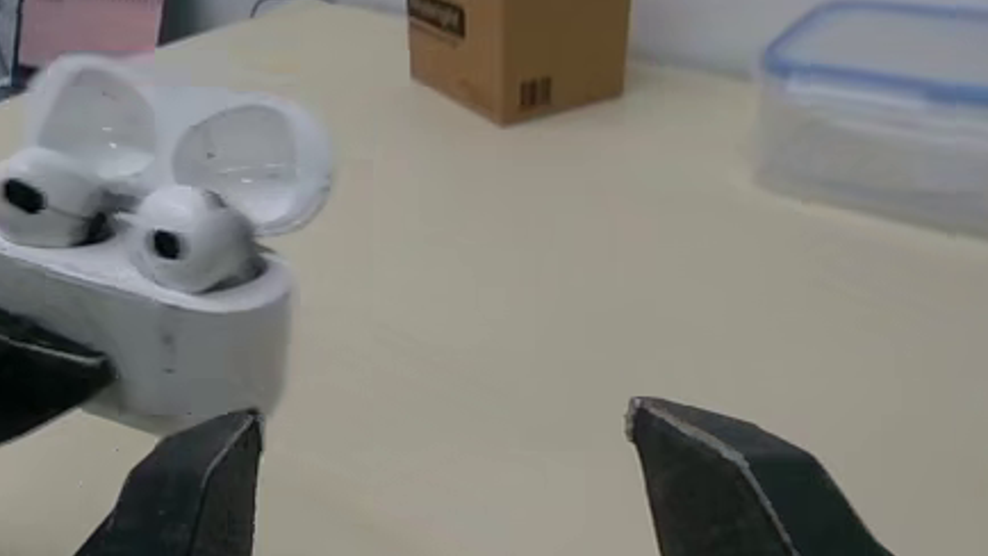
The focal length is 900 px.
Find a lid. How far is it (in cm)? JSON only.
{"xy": [253, 149], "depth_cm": 13.9}
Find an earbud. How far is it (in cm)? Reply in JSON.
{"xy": [194, 244], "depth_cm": 12.9}
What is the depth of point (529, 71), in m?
0.607
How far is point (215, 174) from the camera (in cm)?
14.1
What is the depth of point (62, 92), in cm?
14.4
